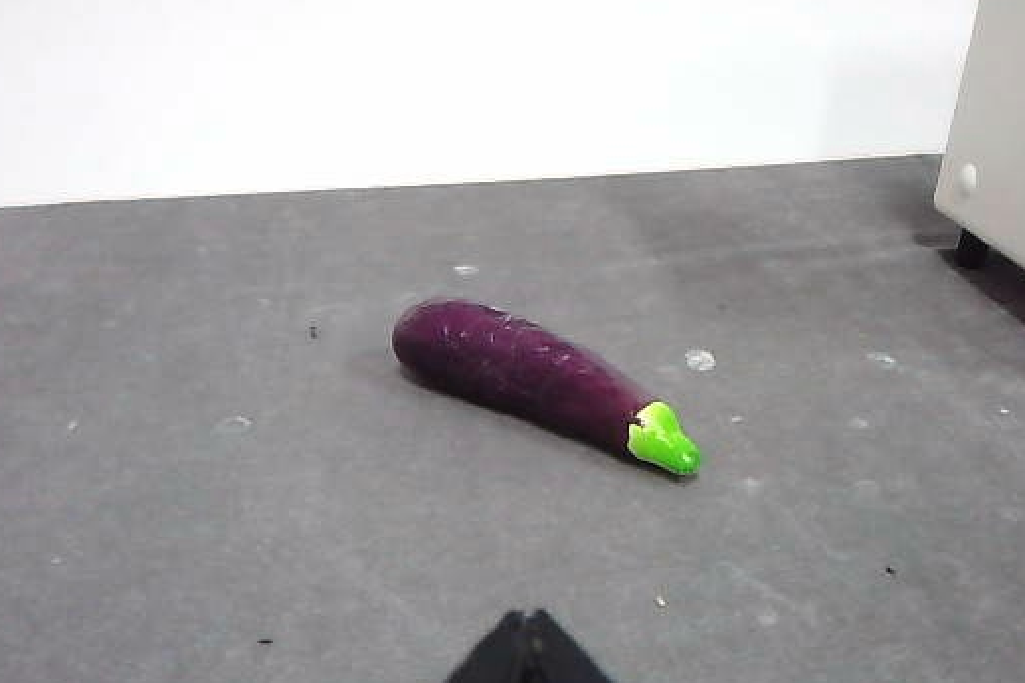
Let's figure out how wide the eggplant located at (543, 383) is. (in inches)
1.5 in
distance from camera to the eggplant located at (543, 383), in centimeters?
38.7 cm
